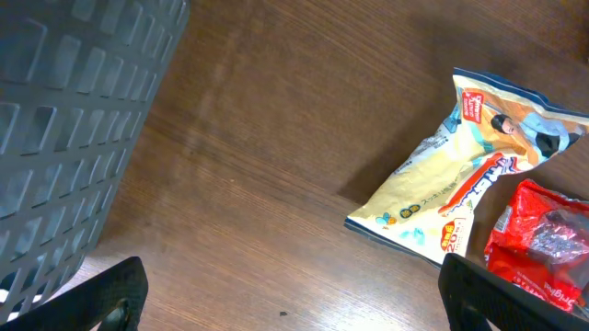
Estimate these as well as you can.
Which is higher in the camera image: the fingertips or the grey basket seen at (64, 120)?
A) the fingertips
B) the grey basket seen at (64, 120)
B
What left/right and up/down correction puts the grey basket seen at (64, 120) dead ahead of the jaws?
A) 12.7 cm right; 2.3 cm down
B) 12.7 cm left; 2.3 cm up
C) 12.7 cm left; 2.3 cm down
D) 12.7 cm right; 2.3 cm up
B
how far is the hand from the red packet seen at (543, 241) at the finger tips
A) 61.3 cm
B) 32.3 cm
B
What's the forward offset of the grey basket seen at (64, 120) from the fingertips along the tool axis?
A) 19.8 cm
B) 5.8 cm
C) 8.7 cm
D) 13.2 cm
C
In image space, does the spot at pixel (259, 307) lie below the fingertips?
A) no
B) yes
B
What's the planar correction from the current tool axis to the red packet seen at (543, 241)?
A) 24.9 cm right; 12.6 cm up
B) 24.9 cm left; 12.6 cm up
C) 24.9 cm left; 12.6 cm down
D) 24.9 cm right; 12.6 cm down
D
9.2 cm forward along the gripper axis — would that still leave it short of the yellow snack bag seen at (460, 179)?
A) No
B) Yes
B
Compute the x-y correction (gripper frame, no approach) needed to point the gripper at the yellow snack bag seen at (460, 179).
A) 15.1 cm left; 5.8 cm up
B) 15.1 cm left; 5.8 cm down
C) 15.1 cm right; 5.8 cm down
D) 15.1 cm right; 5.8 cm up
C
